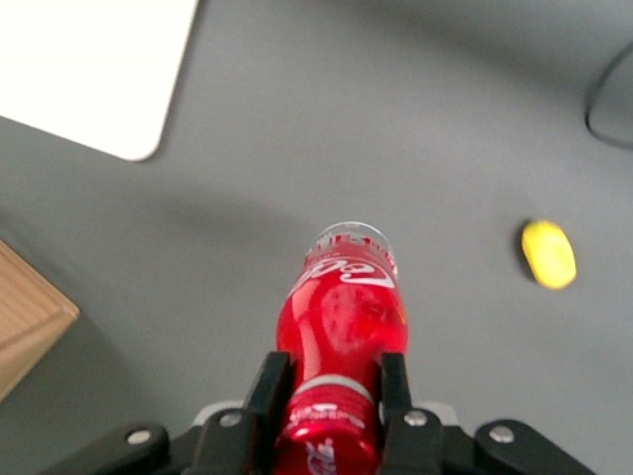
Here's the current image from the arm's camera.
Operator: Is it the surface at <501, 197> or the surface at <104, 371> that's closer to the camera?
Robot: the surface at <501, 197>
Operator: Is the coke bottle near <339, 345> or is the surface at <499, 35> the farther one from the camera?
Robot: the surface at <499, 35>
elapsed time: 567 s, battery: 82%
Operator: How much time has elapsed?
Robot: The elapsed time is 567 s.
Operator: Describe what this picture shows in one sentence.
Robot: A black gripper holds a red bottle with white lettering over a grey surface, with a small yellow object, a wooden item, a white flat object and a dark cable around it.
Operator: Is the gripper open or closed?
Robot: The gripper is closed around the object it is holding.
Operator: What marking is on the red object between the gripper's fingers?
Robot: White lettering
Operator: What depth does the camera see the point near <52, 23> at?
Robot: 587 millimeters
